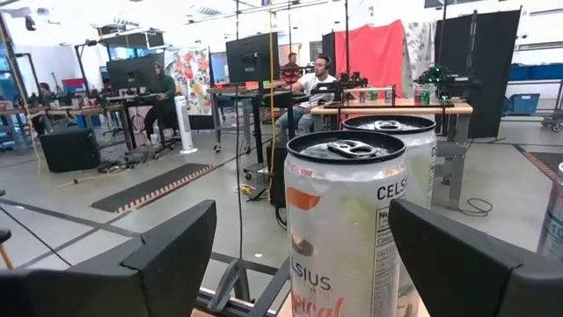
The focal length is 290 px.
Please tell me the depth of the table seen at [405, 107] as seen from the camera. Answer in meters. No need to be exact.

Approximately 2.2 m.

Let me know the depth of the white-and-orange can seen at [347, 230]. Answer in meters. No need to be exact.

Approximately 0.1 m.

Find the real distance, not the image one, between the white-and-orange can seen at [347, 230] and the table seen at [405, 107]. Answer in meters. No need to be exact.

Approximately 2.3 m.

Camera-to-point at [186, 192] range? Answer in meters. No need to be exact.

Approximately 3.0 m.

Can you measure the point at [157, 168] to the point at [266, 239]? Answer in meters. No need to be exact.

Approximately 2.4 m.

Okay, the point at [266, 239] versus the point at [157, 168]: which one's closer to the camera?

The point at [266, 239].

